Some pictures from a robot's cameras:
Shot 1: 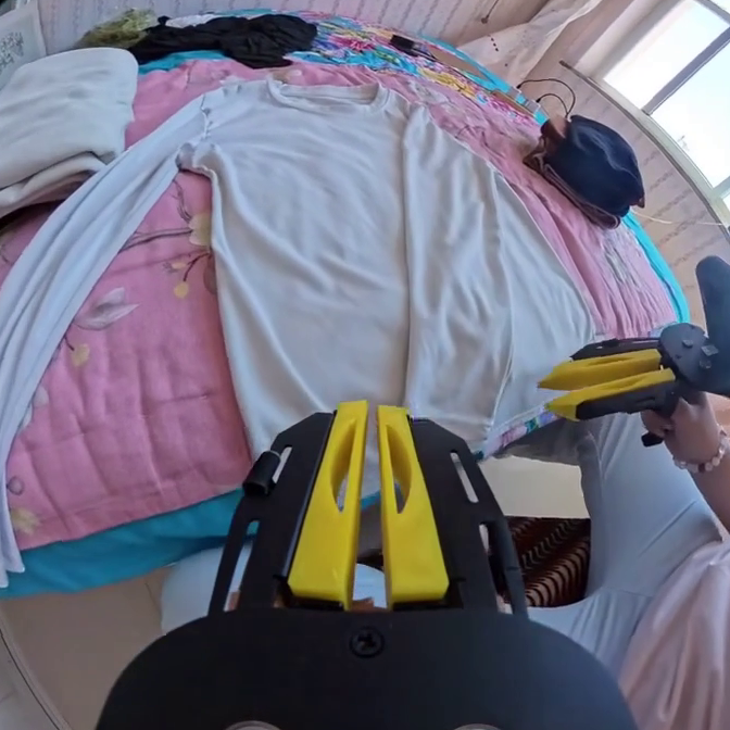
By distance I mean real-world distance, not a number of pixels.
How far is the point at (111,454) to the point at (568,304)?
58.6 cm
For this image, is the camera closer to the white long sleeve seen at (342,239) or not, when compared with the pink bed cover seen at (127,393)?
no
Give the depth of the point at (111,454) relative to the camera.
18.8 cm
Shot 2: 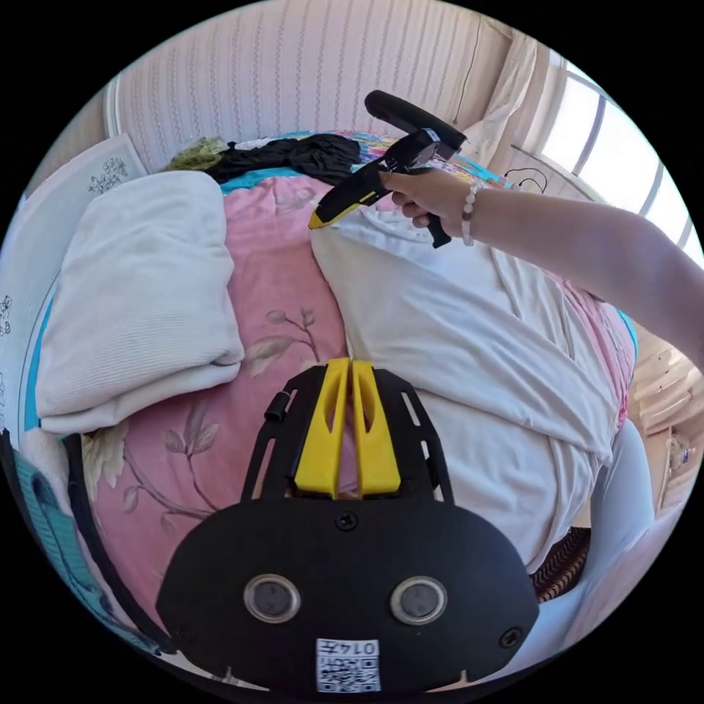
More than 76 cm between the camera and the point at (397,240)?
no
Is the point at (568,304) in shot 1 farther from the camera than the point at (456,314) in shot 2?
yes
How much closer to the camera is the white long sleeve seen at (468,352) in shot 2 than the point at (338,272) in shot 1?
7.7 cm
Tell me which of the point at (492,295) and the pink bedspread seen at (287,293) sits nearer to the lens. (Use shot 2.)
the pink bedspread seen at (287,293)
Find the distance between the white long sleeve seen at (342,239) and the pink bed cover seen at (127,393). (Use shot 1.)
25.3 cm
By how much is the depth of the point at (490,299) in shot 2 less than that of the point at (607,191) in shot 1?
26.3 cm
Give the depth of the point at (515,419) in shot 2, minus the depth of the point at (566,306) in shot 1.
-21.7 cm
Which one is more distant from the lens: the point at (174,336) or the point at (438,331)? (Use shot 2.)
the point at (438,331)
